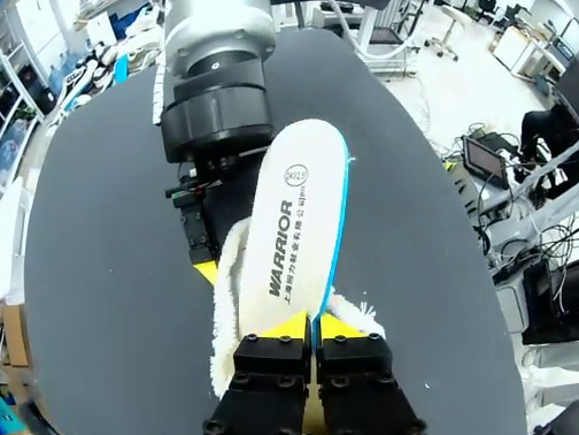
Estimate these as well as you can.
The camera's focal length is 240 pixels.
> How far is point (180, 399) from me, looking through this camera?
The camera is 17.5 centimeters from point (180, 399).
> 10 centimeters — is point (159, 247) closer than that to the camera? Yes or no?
No.
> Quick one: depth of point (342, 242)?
The depth is 23.3 centimeters.
